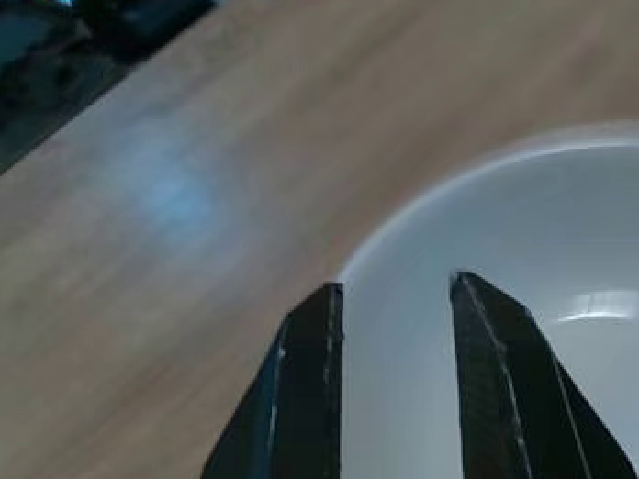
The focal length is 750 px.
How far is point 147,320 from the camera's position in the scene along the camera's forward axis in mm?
301

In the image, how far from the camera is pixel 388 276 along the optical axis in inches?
7.92

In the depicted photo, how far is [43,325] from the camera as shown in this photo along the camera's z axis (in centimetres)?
32.6

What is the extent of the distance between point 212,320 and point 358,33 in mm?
174

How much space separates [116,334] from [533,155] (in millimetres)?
183

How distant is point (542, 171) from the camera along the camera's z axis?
0.202 m

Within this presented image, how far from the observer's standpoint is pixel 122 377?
0.939ft

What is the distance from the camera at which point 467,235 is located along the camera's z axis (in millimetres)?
206

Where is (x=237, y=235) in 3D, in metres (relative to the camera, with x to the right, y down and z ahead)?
(-0.034, -0.002, 0.311)

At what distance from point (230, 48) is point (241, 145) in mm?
94

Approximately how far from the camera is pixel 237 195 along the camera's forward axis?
33.0 centimetres

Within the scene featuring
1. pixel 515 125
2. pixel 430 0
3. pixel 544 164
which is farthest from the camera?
pixel 430 0

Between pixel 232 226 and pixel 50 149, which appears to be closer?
pixel 232 226

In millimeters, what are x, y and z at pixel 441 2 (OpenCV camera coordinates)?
(60, -117, 365)

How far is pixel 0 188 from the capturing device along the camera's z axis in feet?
1.387

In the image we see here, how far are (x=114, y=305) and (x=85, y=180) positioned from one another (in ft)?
0.334

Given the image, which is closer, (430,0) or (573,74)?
(573,74)

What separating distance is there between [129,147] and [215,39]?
89mm

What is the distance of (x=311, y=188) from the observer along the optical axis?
1.026 feet

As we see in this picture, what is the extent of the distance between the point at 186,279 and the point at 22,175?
0.558ft

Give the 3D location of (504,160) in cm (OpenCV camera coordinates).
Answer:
(5.0, -2.2, 20.4)

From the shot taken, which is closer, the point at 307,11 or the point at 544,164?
the point at 544,164

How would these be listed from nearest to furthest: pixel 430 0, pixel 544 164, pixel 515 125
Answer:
pixel 544 164 → pixel 515 125 → pixel 430 0
